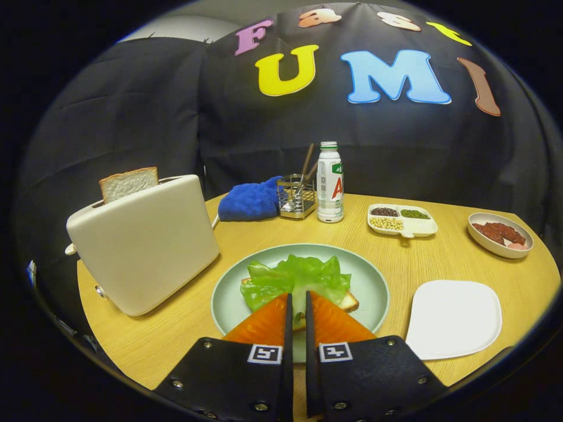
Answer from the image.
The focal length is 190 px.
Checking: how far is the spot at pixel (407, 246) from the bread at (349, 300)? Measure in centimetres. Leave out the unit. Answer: 19.8
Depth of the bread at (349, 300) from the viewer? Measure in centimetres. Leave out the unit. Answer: 17.2
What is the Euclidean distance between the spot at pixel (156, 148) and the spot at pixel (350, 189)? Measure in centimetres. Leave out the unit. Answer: 92.8
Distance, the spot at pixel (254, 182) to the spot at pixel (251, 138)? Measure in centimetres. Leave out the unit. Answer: 22.7
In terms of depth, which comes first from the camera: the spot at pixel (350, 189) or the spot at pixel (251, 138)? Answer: spot at pixel (350, 189)
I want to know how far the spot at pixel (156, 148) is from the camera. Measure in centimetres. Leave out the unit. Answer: 77.0
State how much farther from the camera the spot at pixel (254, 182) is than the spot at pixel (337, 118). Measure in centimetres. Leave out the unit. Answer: 29.7
